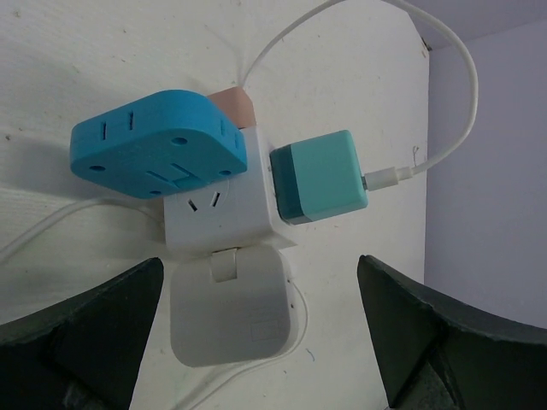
Sweeping your gaze from the left side of the picture, which of the teal USB plug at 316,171 or the white socket block at 232,213 would you notice earlier?
A. the white socket block B. the teal USB plug

A

Would sliding the teal USB plug a little leftward in the image bring it nearer to the white socket block at 232,213?
A. yes B. no

A

